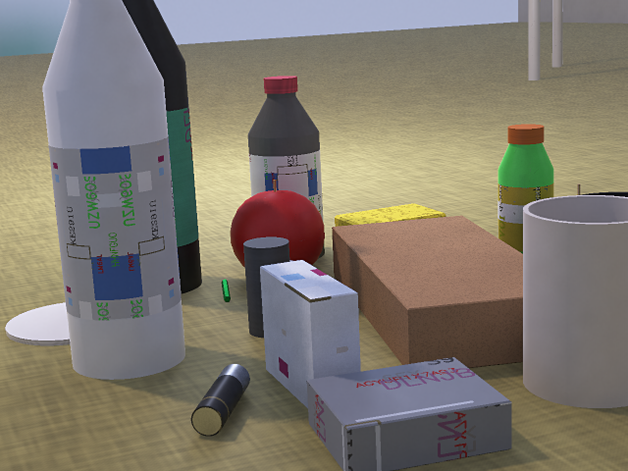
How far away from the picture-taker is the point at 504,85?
7.831ft

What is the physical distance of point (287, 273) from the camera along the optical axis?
62.6cm

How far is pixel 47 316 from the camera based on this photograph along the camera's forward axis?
78.5 centimetres

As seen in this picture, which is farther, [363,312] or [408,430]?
[363,312]

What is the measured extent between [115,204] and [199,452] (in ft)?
0.563

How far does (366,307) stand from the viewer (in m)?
0.752

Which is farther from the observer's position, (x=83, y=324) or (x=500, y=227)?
(x=500, y=227)

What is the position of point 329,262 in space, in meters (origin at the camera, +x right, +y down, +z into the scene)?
(0.014, 0.024, 0.917)

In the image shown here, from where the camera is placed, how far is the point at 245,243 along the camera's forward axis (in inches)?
28.47

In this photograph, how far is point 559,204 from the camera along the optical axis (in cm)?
62.7

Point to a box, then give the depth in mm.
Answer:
(307,326), 579 mm

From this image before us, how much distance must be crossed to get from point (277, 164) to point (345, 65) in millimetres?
2423

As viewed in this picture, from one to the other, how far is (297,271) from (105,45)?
18.0 cm

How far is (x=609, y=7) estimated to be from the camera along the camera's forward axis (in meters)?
5.286

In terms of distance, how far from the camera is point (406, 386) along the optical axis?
1.814ft

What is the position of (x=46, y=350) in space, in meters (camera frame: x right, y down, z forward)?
(-0.188, 0.081, 0.720)

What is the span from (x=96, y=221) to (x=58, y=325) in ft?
0.520

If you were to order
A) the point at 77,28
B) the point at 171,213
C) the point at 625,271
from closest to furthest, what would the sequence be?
1. the point at 625,271
2. the point at 77,28
3. the point at 171,213
